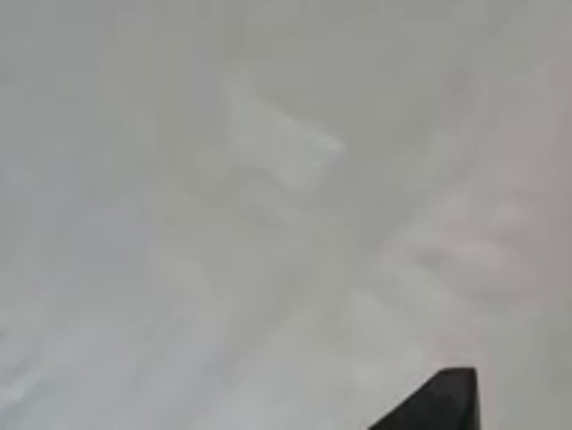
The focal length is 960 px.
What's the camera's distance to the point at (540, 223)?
247 mm

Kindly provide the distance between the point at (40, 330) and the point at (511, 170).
123 mm

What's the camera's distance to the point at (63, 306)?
238 mm

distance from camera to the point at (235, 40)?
279 mm

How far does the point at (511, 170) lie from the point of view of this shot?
256 mm

